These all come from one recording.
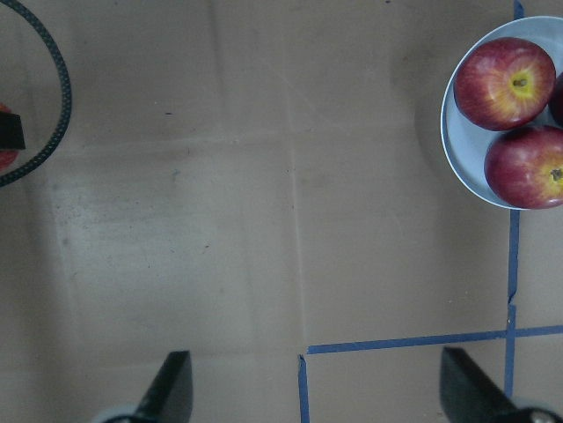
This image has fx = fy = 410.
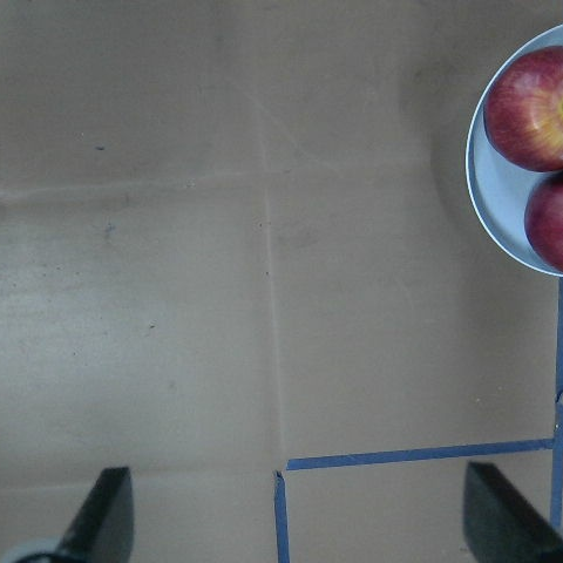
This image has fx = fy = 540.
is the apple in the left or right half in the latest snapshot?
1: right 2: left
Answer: 1
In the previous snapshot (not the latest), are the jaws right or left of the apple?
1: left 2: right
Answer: 1
